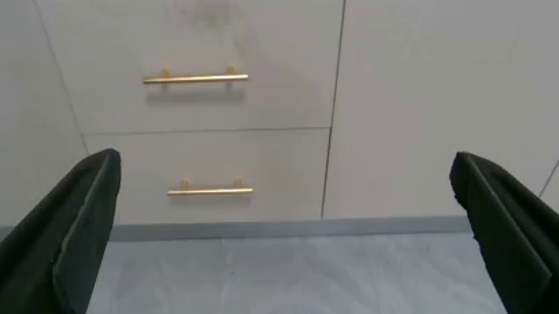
Depth-wise, the spot at pixel (x=478, y=76) exceeds the spot at pixel (x=19, y=34) by 116 millimeters.
In this photo, of the spot at pixel (x=141, y=129) and the spot at pixel (x=156, y=41), the one closer to the camera is the spot at pixel (x=156, y=41).
Relative to the camera, the spot at pixel (x=334, y=62) sits at a depth of 670 millimeters.
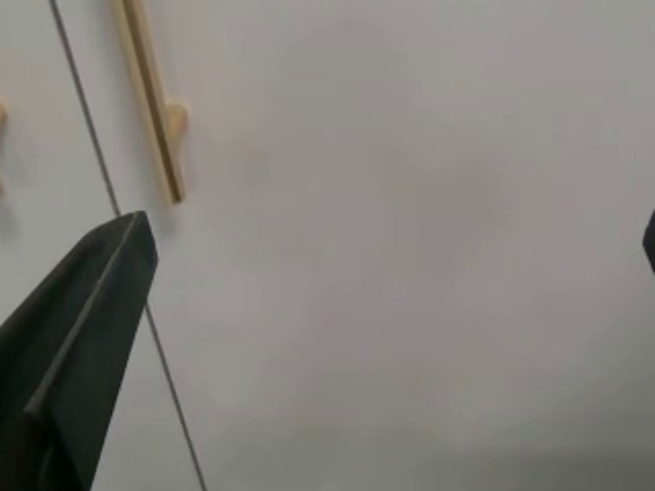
Depth-wise, the spot at pixel (x=377, y=191) exceeds the spot at pixel (x=361, y=5) by 54 millimeters.
Relative to the camera, the spot at pixel (x=565, y=142) sits at a depth of 258 millimeters.
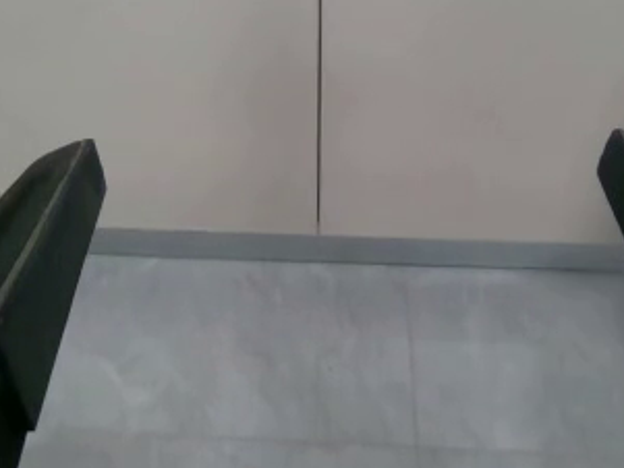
Depth-wise, the spot at pixel (x=258, y=297) exceeds the spot at pixel (x=164, y=77) by 270 millimeters.
Relative to the camera, the spot at pixel (x=266, y=9) sits at a depth of 649 millimeters.
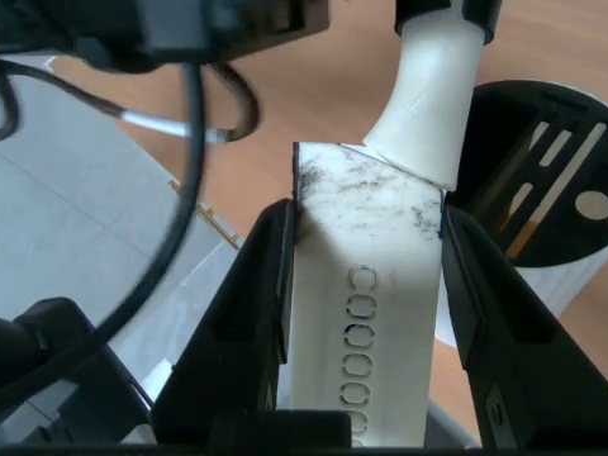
Depth-wise, the spot at pixel (x=300, y=132) exceeds the spot at pixel (x=587, y=114) by 360 millimeters.
Relative to the camera, the spot at pixel (x=101, y=217) sits at a depth of 1150 millimeters.
